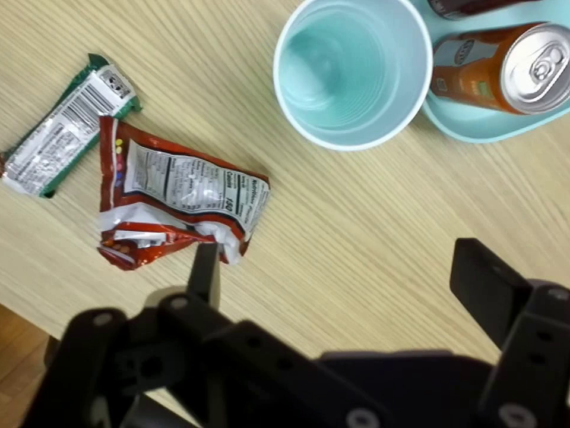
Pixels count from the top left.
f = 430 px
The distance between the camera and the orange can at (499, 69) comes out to 27.7 cm.
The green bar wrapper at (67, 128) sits 31.7 cm from the camera.
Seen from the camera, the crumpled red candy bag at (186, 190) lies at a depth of 32.1 cm.
